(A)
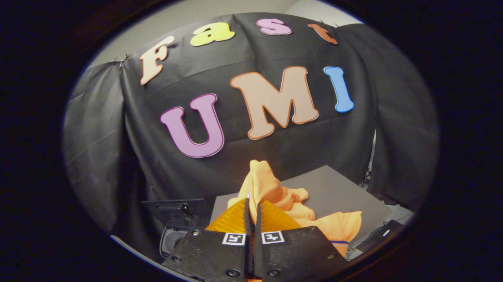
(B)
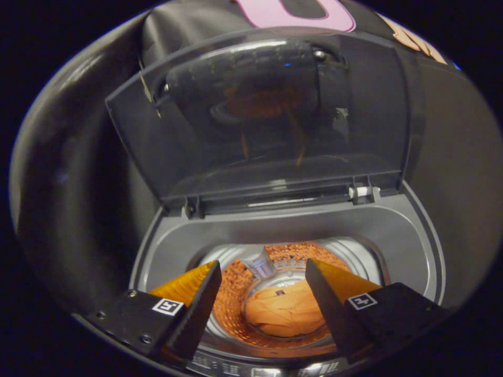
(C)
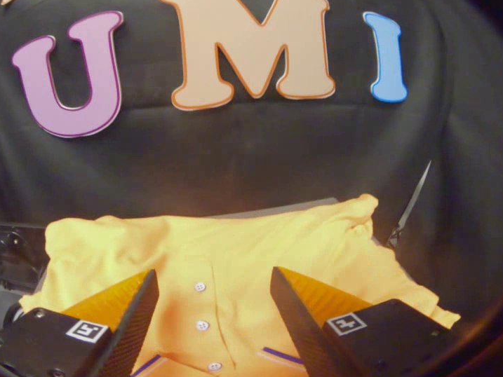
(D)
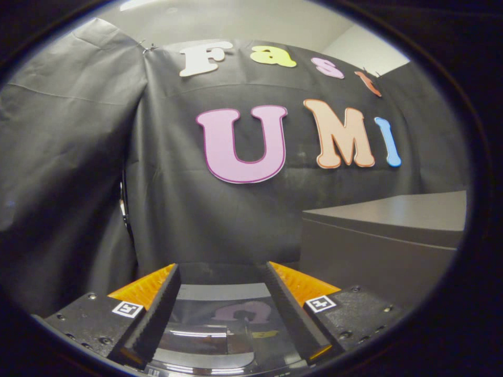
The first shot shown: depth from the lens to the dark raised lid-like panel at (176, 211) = 34.8 cm
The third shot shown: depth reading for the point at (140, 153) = 41.8 cm
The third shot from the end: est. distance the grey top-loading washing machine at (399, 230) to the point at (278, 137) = 18.9 cm
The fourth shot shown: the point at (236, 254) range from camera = 44.1 cm
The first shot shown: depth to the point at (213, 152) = 54.4 cm
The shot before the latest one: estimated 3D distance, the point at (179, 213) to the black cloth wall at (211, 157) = 18.0 cm
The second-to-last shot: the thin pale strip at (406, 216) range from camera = 89.8 cm
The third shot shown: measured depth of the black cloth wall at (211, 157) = 45.3 cm
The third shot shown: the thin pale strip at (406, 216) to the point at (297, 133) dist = 82.3 cm
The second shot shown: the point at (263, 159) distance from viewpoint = 19.1 cm
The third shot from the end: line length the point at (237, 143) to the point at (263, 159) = 3.5 cm
